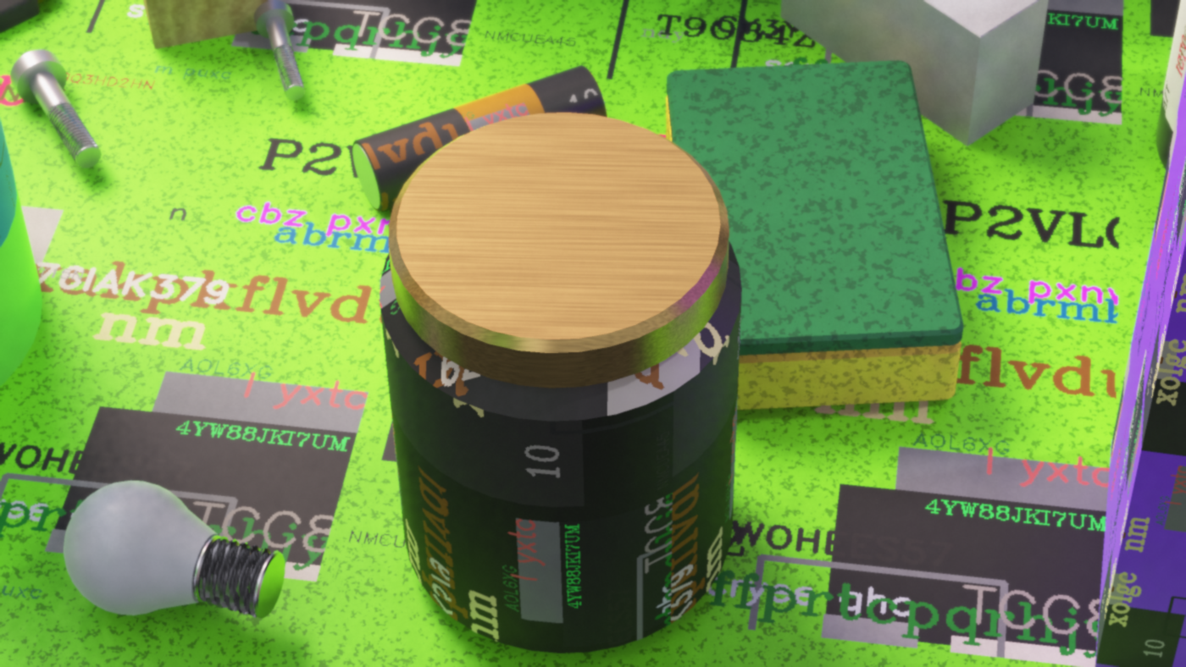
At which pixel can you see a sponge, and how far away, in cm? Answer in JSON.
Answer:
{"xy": [827, 229], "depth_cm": 69.0}

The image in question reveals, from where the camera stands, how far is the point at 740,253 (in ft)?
2.244

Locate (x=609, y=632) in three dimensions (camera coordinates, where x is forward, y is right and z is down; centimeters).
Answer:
(62.1, 0.4, 7.1)

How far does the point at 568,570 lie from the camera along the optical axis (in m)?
0.601

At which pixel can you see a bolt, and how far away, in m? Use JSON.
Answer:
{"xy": [277, 30], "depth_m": 0.777}

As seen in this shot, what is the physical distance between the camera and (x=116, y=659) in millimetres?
632

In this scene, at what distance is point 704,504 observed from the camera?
1.998 ft

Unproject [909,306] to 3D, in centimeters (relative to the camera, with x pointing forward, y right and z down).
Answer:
(67.0, 8.1, -0.7)

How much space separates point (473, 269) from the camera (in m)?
0.566

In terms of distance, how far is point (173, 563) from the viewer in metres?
0.621

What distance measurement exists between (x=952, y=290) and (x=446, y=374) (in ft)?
0.536

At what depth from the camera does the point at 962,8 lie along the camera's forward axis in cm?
72.9

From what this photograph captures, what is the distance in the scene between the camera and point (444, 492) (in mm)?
596

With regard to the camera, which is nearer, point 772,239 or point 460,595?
point 460,595

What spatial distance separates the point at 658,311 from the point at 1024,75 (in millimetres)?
232

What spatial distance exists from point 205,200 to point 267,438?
9.2cm

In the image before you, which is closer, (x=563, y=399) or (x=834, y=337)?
(x=563, y=399)

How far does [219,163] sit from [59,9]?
0.088 meters

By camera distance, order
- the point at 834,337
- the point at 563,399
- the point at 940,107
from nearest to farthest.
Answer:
the point at 563,399
the point at 834,337
the point at 940,107
